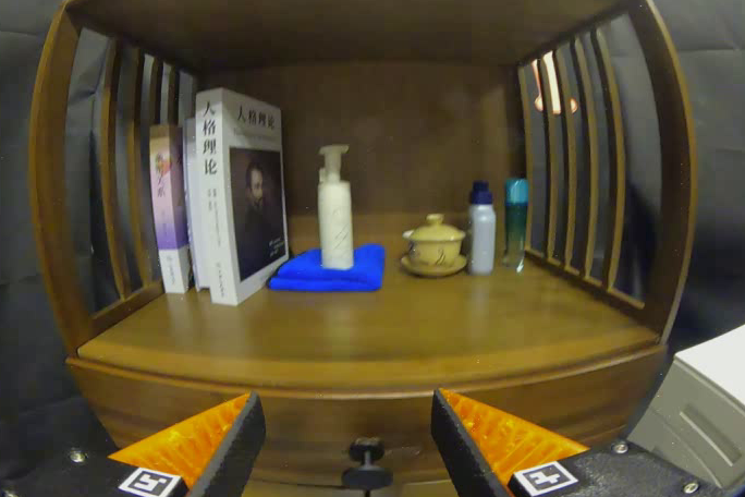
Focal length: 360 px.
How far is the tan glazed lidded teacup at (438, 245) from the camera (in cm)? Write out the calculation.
Real size ~ 6.9 cm
Edge pixels: (407, 245), (461, 245)
Apparent size = 461 - 407 = 54 px
Distance = focal length * real size / apparent size = 360 * 6.9 / 54 = 46.0 cm
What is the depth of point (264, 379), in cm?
23.9
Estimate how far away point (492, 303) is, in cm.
35.6
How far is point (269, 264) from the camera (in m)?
0.46
